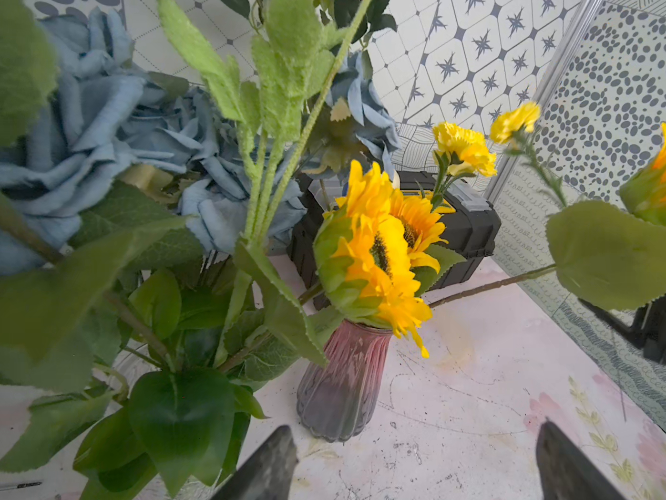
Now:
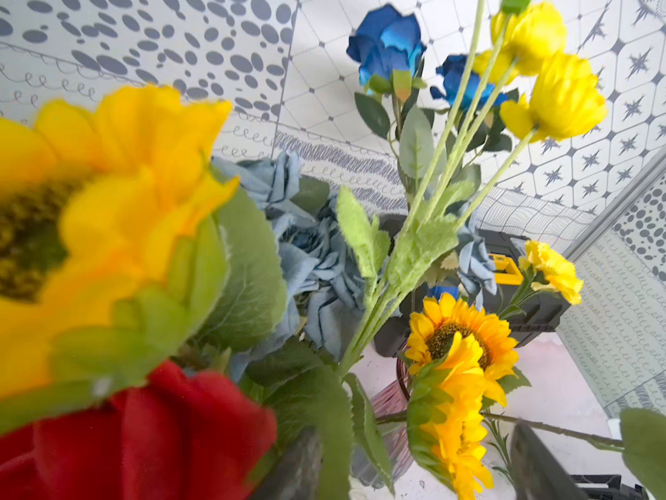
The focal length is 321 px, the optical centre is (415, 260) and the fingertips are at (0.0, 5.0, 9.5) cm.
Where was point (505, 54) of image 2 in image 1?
out of view
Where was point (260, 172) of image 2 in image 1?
[68, 33]
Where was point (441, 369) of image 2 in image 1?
[346, 204]
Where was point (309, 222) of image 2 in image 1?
[159, 92]
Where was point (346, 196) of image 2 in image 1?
[174, 11]
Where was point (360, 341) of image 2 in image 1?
[257, 221]
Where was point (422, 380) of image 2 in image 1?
[328, 220]
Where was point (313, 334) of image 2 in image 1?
[198, 233]
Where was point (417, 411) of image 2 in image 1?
[324, 245]
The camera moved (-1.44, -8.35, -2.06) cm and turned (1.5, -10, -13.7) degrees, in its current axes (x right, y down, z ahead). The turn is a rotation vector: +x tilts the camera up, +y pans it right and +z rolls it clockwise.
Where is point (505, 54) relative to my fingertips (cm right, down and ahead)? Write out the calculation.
In image 1: out of view, so can't triangulate
Depth by eye ≈ 19.5 cm
Right of the camera ≈ 5.5 cm
Down from the camera ≈ -11.7 cm
Offset = (right, down, depth) − fingertips = (5.5, -11.7, 19.5) − (0.0, 5.0, 9.5) = (5.5, -16.7, 10.0) cm
Between the fingers? no
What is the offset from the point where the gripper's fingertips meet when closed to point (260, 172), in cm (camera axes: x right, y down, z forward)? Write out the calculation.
In image 1: (68, 33)
Lens distortion: small
Corrected for the turn = (68, 33) rotated by (-1.5, 10, 13.7) degrees = (225, 17)
Parallax in y = 17 − 172 = -155 px
Pixels from centre = 17 − 260 = -243 px
Depth = (focal length × move down − pixels from centre × move ahead) ÷ parallax = (321 × (-8.35) − (-243) × (-2.06)) ÷ (-155) = (-2680.35 − 500.58) ÷ (-155) = -3180.93 ÷ (-155) = 20.5 cm
Right of the camera ≈ -9.9 cm
Down from the camera ≈ -5.2 cm
Offset = (right, down, depth) − fingertips = (-9.9, -5.2, 20.5) − (0.0, 5.0, 9.5) = (-9.9, -10.2, 11.0) cm
Between the fingers? no
